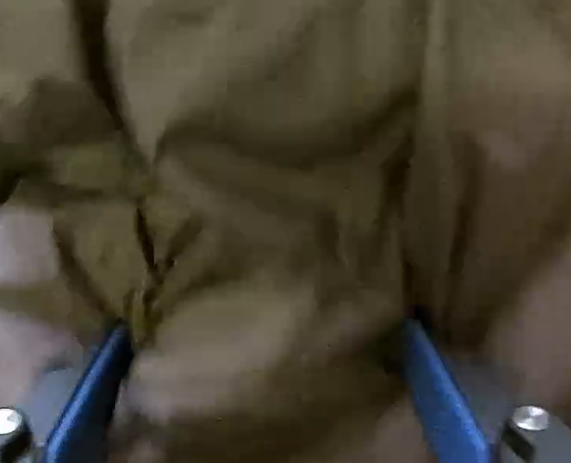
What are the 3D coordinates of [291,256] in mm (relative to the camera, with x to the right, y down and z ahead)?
(1, 5, 101)

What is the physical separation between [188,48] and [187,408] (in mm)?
73

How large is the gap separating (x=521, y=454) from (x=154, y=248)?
0.279 ft

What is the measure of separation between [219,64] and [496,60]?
0.056 metres

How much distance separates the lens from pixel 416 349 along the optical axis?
101 millimetres

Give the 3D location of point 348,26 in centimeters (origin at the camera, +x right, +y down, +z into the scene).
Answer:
(1.3, -4.0, 8.6)

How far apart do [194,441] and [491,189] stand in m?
0.083

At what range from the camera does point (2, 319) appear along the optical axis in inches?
4.27

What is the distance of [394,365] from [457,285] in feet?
0.079

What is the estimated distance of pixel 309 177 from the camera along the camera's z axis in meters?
0.100

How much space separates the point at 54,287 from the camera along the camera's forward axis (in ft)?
0.344

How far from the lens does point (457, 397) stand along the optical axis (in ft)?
0.270

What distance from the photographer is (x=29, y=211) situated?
11.4 centimetres

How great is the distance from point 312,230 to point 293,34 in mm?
40

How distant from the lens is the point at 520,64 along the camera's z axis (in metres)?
0.085

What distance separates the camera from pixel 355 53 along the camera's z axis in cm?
8.8

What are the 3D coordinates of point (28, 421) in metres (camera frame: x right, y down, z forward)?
(-0.045, 0.034, 0.071)

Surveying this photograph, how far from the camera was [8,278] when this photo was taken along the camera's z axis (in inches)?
4.22
